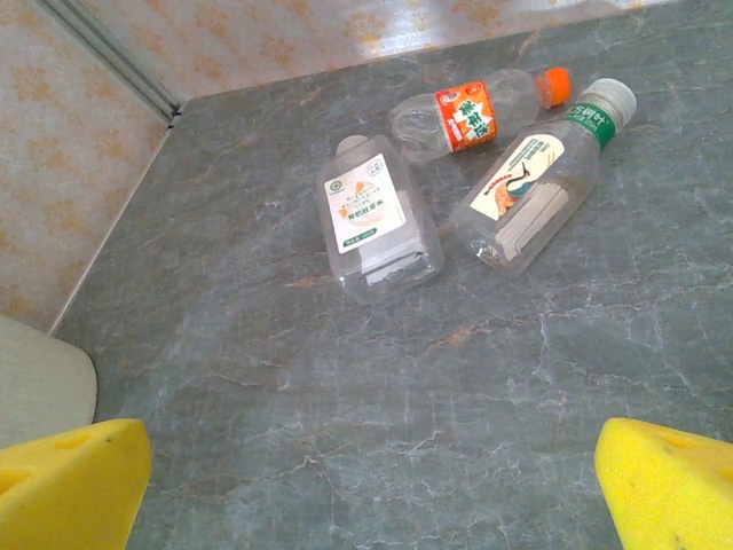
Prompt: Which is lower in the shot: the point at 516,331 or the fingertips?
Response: the fingertips

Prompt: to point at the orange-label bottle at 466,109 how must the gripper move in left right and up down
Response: right 8.1 centimeters / up 3.0 centimeters

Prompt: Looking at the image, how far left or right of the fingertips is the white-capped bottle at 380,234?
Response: right 0.7 centimeters

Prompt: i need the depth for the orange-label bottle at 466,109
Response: around 37.8 centimeters

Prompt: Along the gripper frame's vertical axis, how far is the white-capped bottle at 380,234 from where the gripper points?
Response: down 5.5 centimeters

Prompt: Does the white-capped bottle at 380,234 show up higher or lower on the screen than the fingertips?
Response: higher

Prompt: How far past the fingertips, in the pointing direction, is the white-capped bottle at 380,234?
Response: around 26.1 centimeters

